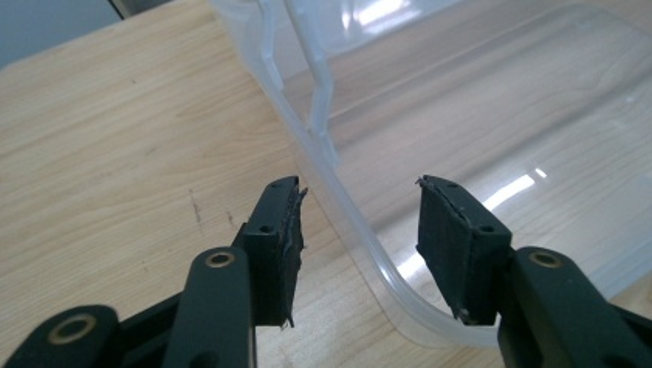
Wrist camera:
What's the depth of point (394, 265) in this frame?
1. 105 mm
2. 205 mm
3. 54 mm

2

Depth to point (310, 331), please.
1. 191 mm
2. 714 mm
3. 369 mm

1

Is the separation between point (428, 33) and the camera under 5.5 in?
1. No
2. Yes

1

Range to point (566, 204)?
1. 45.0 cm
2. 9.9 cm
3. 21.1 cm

3

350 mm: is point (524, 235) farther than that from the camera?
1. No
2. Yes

1

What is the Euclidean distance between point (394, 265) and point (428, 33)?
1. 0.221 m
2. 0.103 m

1

